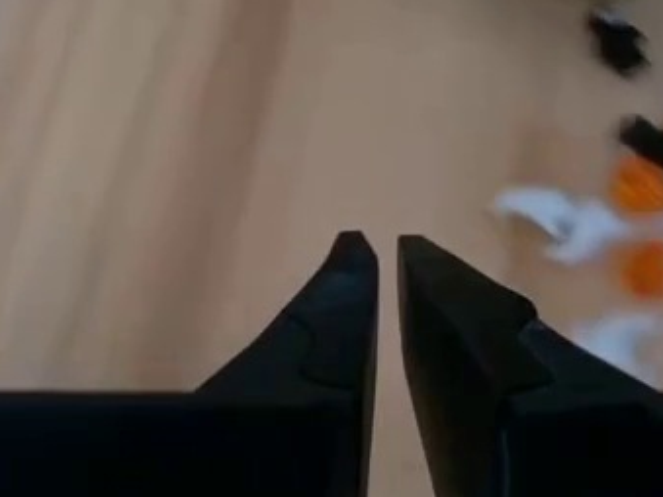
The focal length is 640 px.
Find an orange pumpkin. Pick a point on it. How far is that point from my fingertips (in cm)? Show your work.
Where the fingertips would meet: at (401, 269), depth ≈ 11.0 cm
Orange pumpkin: at (640, 194), depth ≈ 26.6 cm
Forward = object depth - fingertip depth = 26.6 - 11.0 = 15.6 cm
Right of the fingertips ≈ 11.5 cm
Down from the fingertips ≈ -0.4 cm
Total distance = sqrt(forward^2 + right^2 + down^2) = sqrt(15.6^2 + 11.5^2 + (-0.4)^2) = 19.4 cm
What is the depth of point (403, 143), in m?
0.270
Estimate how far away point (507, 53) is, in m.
0.289
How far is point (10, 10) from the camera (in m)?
0.274
